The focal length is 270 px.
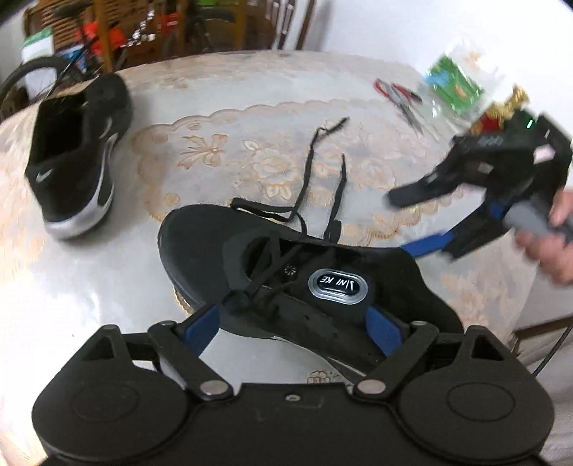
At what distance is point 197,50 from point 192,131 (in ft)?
4.030

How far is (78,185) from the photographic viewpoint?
18.6cm

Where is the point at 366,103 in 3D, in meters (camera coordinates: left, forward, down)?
(-0.160, 0.509, -0.310)

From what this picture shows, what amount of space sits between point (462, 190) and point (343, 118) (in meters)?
0.283

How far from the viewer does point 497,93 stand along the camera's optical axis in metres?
0.578

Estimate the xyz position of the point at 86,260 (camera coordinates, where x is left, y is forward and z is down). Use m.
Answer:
(0.217, 0.219, 0.016)

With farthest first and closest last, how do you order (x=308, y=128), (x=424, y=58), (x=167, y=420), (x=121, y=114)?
(x=424, y=58)
(x=308, y=128)
(x=121, y=114)
(x=167, y=420)

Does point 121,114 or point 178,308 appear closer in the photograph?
point 178,308

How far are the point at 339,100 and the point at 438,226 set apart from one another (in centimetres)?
31.6

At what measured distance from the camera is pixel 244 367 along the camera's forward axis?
22.2 cm

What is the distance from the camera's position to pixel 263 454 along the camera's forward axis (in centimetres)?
3.8

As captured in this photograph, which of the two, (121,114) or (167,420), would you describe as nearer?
(167,420)

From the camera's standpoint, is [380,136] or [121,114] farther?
[380,136]

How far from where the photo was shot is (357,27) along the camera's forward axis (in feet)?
2.918

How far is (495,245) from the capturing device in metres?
0.418

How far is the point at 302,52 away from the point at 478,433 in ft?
2.526

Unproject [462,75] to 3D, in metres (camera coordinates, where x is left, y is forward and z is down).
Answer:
(-0.559, 0.609, -0.559)

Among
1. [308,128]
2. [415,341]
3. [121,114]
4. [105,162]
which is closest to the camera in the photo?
[415,341]

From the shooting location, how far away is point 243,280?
18.2 cm

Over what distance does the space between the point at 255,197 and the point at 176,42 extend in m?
1.115

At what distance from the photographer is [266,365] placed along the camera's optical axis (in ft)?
0.750

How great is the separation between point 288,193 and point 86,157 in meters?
0.239

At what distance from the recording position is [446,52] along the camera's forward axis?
0.644 m
